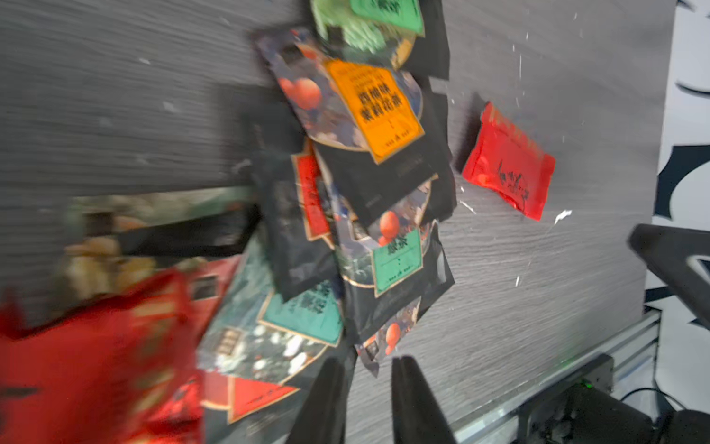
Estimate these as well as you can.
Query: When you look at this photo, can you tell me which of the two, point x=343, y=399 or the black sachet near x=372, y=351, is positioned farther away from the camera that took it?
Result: black sachet near x=372, y=351
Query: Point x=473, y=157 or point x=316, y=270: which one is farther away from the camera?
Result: point x=473, y=157
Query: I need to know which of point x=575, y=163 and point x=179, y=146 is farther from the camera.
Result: point x=575, y=163
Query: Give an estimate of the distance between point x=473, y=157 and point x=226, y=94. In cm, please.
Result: 16.0
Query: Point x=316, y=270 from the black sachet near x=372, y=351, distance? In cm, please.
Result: 6.2
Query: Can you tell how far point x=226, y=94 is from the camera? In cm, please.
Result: 13.6
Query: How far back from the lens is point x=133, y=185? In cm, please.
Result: 12.5
